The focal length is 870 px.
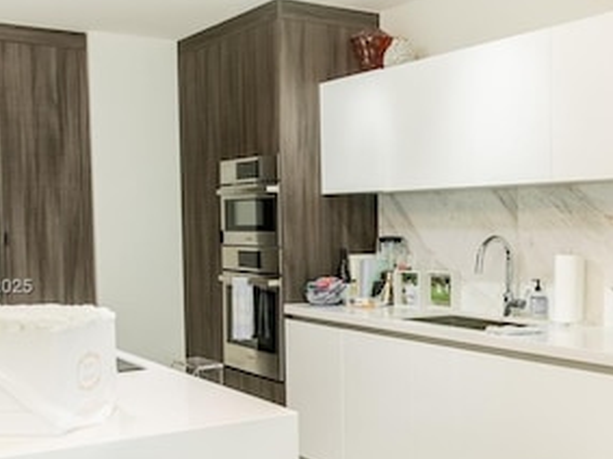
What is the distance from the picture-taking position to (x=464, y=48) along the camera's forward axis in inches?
161

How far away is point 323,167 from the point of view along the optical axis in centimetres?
469

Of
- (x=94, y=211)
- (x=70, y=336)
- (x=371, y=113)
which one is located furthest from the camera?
(x=94, y=211)

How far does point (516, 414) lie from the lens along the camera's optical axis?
3.09 metres

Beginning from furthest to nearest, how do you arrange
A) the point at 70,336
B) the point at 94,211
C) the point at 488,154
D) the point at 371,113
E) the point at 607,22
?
1. the point at 94,211
2. the point at 371,113
3. the point at 488,154
4. the point at 607,22
5. the point at 70,336

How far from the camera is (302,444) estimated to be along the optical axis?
14.7 ft

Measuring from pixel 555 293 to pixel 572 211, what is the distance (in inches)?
14.5

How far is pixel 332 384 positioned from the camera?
4.21m

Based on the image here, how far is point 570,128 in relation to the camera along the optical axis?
125 inches

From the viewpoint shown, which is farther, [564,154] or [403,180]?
[403,180]

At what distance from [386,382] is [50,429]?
2101mm

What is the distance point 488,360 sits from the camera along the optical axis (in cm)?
324

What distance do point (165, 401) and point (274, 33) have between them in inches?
109

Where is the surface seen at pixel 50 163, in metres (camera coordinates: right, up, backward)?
(-1.49, 0.38, -5.54)

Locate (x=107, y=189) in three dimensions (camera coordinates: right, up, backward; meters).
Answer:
(-1.20, 0.24, -5.66)

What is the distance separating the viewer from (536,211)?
3.79m

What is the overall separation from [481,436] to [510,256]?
978 mm

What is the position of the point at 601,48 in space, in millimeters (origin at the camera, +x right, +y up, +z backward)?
(1049, 648, -3031)

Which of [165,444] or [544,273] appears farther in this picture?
[544,273]

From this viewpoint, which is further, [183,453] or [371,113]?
[371,113]

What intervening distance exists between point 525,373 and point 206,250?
2.88m

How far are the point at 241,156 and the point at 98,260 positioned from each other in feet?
4.00

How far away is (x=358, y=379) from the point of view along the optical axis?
402cm
